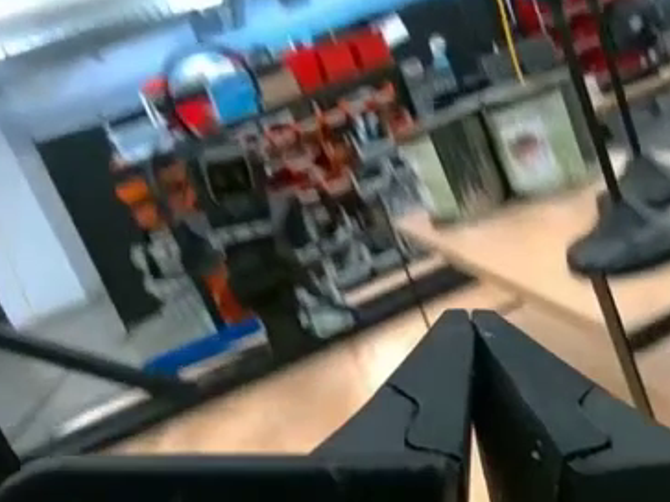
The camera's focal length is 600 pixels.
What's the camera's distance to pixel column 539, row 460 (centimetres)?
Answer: around 6.3 cm
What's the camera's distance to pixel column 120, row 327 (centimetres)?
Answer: around 462.1 cm
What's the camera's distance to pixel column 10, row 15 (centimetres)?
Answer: around 435.7 cm
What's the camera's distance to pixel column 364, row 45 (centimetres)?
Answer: around 235.5 cm
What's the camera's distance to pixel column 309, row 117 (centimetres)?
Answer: around 235.8 cm
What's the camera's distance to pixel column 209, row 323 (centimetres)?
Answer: around 294.6 cm
